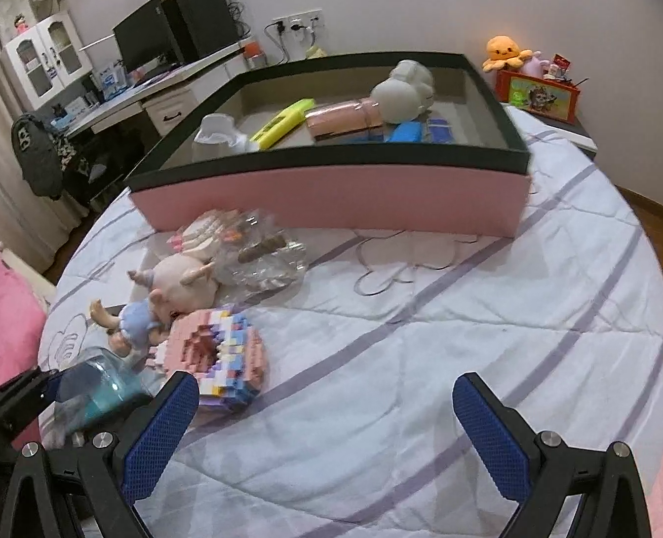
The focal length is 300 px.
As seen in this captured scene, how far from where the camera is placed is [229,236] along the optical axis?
18.2 cm

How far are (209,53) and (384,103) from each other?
48.81 inches

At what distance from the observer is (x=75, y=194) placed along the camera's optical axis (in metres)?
1.354

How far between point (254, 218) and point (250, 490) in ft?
0.438

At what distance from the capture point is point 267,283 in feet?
0.557

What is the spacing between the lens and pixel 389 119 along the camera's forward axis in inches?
9.67

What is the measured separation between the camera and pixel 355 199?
17.2cm

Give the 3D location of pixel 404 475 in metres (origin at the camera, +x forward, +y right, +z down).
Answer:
(0.099, 0.030, 0.082)

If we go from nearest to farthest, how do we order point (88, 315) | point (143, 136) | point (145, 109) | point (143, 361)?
point (143, 361), point (88, 315), point (145, 109), point (143, 136)

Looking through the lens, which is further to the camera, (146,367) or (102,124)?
(102,124)

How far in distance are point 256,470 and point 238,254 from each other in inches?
4.59

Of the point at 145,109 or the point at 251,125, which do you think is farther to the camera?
the point at 145,109

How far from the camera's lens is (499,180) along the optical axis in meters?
0.137

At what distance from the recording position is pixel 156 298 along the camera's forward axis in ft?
0.471

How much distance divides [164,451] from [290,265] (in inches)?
4.68

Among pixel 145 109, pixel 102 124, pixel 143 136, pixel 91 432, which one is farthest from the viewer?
pixel 143 136

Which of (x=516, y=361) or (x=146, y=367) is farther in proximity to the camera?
(x=146, y=367)

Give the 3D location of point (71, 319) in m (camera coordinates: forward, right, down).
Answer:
(0.190, -0.226, 0.039)

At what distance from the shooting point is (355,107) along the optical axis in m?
0.199

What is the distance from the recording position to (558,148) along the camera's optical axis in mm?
210

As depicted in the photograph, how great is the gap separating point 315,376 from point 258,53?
4.893 feet

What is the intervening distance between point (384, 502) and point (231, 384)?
0.081 metres

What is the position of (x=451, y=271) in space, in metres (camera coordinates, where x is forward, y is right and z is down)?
(0.156, 0.065, 0.001)
